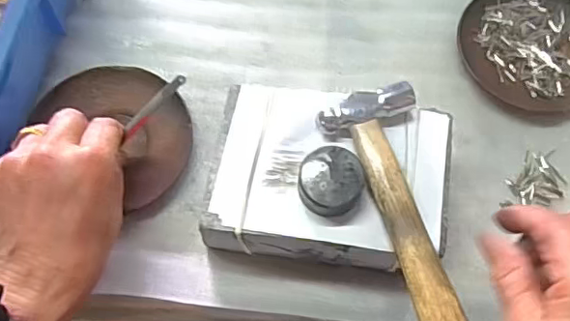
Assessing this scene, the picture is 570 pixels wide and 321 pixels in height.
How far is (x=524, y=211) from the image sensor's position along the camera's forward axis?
0.962 ft

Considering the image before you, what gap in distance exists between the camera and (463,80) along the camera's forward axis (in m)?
0.421

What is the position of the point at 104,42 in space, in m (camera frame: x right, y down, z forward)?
(-0.141, -0.093, 0.426)

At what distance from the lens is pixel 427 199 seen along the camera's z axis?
328 millimetres

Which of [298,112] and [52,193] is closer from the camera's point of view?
[52,193]

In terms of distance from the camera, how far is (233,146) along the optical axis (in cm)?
34.0

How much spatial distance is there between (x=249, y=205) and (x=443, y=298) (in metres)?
0.122

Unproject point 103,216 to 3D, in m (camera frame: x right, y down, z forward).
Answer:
(-0.100, 0.031, 0.301)

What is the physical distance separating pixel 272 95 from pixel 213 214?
0.284ft

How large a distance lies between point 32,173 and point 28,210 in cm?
1.9

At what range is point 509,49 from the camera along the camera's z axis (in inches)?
17.08

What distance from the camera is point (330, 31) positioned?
444 millimetres

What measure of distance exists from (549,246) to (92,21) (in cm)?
36.6

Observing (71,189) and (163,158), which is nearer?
(71,189)

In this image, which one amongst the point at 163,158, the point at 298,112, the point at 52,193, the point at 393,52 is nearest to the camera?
the point at 52,193

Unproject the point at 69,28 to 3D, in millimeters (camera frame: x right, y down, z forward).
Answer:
(-171, -104, 429)

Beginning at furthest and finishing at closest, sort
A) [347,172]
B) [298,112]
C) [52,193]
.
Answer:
[298,112] > [347,172] > [52,193]

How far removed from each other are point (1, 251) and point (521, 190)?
1.120 feet

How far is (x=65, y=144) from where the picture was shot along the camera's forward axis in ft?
0.969

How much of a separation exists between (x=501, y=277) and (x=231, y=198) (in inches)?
6.16

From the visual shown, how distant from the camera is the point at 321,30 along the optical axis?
17.47 inches

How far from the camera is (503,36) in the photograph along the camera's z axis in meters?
0.437

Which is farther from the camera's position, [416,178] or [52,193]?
[416,178]
